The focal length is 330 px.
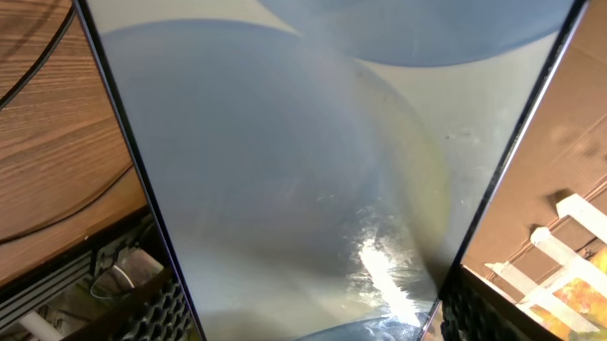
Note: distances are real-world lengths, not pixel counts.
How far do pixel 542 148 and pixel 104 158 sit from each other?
90.6 cm

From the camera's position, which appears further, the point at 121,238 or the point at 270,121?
the point at 121,238

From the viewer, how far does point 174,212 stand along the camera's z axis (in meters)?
0.08

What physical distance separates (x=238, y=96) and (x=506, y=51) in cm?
5.2

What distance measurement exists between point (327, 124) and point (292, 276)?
0.05 metres

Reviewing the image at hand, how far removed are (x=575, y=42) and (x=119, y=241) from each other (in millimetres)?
949

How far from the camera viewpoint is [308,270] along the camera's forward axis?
90 millimetres

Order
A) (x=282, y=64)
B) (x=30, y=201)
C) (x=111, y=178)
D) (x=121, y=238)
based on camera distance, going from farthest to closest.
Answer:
(x=121, y=238)
(x=111, y=178)
(x=30, y=201)
(x=282, y=64)

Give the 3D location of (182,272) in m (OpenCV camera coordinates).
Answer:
(-0.033, 0.028, 0.089)

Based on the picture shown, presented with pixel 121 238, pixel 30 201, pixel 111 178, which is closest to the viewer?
pixel 30 201

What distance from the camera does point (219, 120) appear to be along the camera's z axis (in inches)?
2.67

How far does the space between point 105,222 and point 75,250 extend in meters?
0.05

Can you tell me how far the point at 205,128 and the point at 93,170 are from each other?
392 mm

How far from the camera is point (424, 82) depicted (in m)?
0.06

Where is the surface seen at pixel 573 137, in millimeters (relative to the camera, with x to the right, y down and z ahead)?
(626, -78, 739)

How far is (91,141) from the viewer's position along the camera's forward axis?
1.167ft

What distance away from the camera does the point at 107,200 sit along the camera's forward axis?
44.0cm

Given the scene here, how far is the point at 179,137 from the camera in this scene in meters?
0.07

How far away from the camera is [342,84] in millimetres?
64

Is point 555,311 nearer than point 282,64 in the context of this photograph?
No

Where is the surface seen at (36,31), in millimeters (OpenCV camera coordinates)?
(-202, -106, 245)

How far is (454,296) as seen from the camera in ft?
0.28

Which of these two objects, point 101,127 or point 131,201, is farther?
point 131,201
